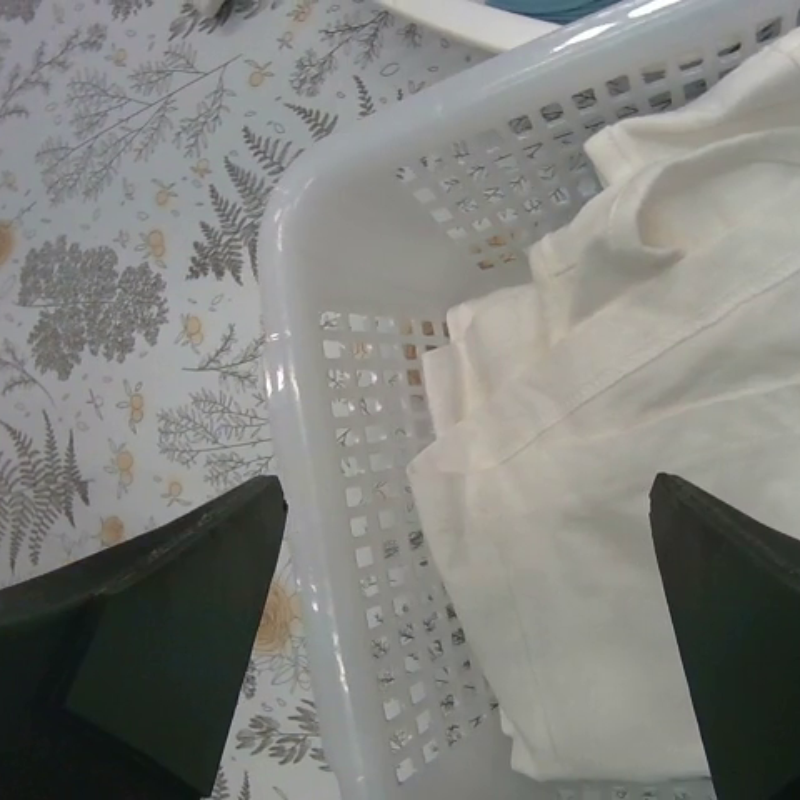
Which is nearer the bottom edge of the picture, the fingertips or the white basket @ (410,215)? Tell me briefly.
The fingertips are closer to the bottom edge than the white basket @ (410,215).
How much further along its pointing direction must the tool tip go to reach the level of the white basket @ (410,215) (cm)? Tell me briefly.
Still 11.9 centimetres.
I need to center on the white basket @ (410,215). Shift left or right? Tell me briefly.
left
